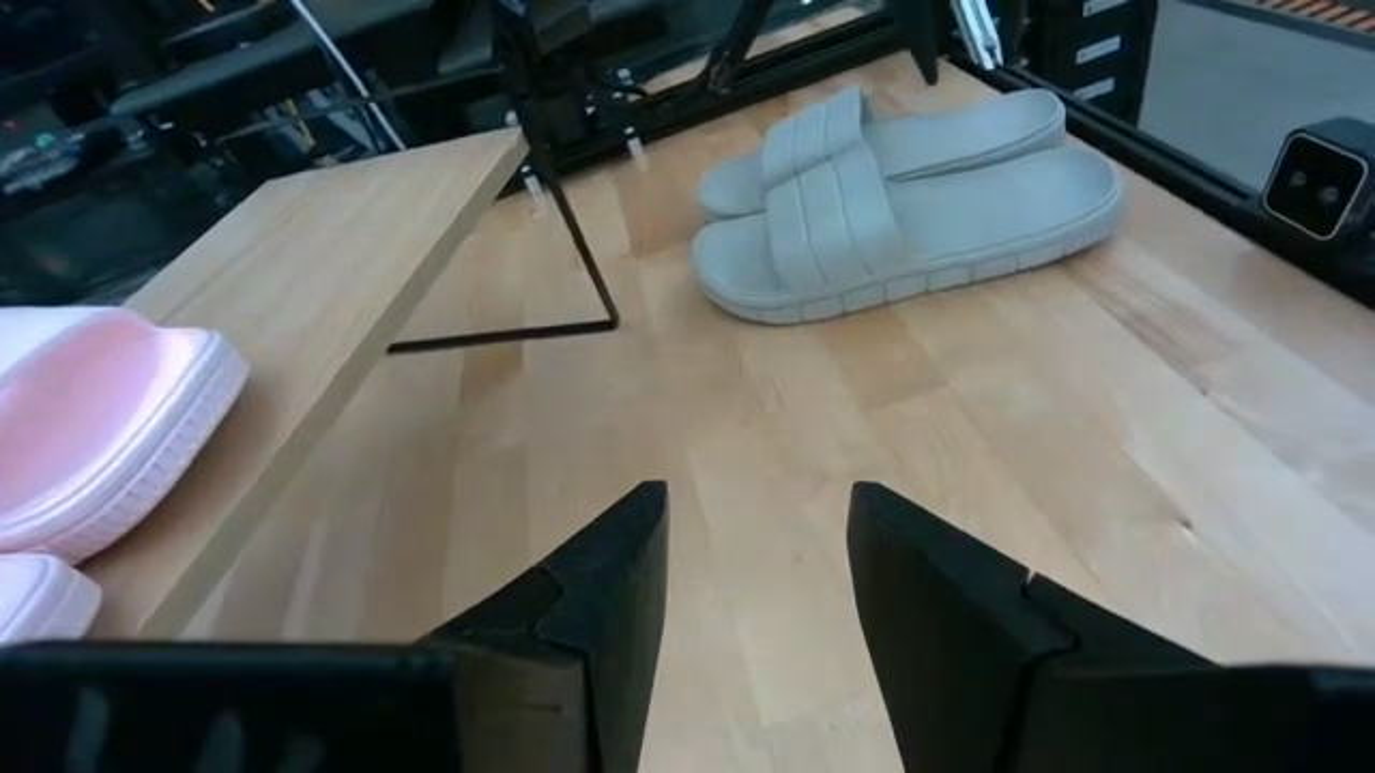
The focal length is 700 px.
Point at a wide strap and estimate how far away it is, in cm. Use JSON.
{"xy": [819, 132], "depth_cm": 47.6}
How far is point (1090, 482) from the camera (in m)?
0.300
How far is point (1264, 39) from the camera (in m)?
2.044
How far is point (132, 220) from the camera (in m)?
2.825
